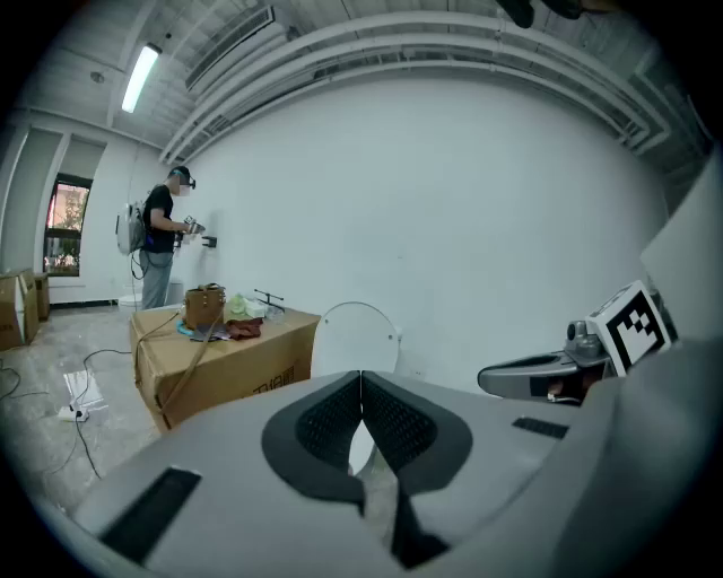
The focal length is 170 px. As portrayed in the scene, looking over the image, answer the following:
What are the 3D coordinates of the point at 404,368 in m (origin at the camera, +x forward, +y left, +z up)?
(0.848, -0.235, -0.428)

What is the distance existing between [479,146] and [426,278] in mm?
855

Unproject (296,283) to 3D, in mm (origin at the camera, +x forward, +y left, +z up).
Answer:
(1030, 403, 29)

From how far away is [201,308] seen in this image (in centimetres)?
51.9

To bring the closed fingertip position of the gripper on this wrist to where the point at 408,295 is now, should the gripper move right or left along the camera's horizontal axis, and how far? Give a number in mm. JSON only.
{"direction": "right", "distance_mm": 231}

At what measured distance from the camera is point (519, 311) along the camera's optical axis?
2.227ft

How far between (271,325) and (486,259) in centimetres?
108.5

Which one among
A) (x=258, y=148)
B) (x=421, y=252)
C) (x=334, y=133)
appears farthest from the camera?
(x=258, y=148)

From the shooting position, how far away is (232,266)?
122.6 cm

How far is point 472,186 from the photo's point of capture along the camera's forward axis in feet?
2.381

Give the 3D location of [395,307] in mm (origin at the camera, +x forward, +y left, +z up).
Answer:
(860, -179, -98)

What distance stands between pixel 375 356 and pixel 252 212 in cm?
136.4

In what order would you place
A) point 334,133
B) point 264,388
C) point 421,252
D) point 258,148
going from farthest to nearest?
point 258,148 → point 334,133 → point 421,252 → point 264,388

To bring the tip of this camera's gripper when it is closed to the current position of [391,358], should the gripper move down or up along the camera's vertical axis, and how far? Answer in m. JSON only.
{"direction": "down", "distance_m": 0.219}

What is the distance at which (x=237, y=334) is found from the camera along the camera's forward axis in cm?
53.3

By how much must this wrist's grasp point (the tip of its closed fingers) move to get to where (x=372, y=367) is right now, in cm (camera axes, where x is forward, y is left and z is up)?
(53.9, -3.7, -26.4)

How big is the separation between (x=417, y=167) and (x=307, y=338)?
43.22 inches

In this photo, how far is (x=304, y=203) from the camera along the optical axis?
3.317ft

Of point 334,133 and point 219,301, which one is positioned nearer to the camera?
point 219,301

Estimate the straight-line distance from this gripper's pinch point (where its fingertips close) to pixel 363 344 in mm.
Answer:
585

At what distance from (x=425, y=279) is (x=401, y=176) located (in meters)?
0.582

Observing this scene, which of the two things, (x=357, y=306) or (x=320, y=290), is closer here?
(x=357, y=306)

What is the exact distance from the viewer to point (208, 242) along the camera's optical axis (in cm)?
131.5

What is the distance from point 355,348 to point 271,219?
104.9cm

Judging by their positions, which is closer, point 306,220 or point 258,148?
point 306,220

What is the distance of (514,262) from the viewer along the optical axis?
682 millimetres

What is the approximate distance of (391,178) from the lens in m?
0.850
